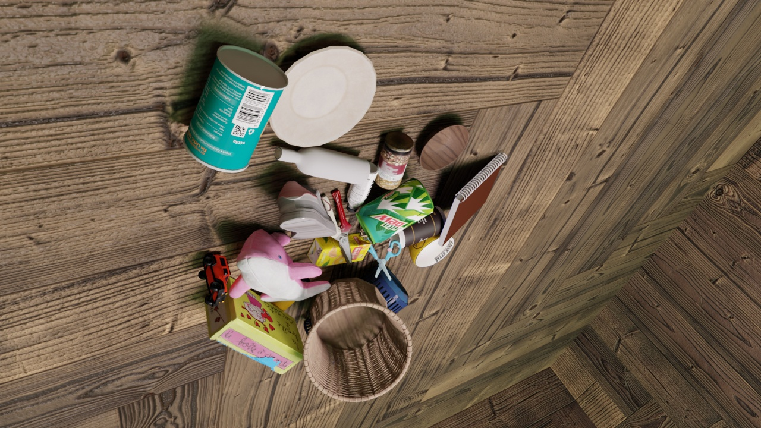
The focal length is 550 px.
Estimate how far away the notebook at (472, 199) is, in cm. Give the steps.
Edges: (505, 154), (439, 245)
True size across the line of sight ≈ 26.8 cm
Apparent size = sqrt((505 - 439)^2 + (245 - 154)^2) = 112 px
Depth = focal length * true size / apparent size = 550 * 26.8 / 112 = 131.6 cm
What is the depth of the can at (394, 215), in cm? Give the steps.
Edges: (362, 230), (427, 192)
True size across the line of sight ≈ 15.5 cm
Apparent size = sqrt((427 - 362)^2 + (230 - 192)^2) = 75 px
Depth = focal length * true size / apparent size = 550 * 15.5 / 75 = 113.7 cm
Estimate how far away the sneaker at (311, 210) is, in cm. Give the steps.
Edges: (279, 225), (337, 225)
True size across the line of sight ≈ 10.8 cm
Apparent size = 337 - 279 = 58 px
Depth = focal length * true size / apparent size = 550 * 10.8 / 58 = 102.4 cm
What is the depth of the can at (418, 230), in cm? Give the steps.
Edges: (400, 246), (445, 214)
True size across the line of sight ≈ 13.0 cm
Apparent size = sqrt((445 - 400)^2 + (246 - 214)^2) = 55 px
Depth = focal length * true size / apparent size = 550 * 13.0 / 55 = 130.0 cm
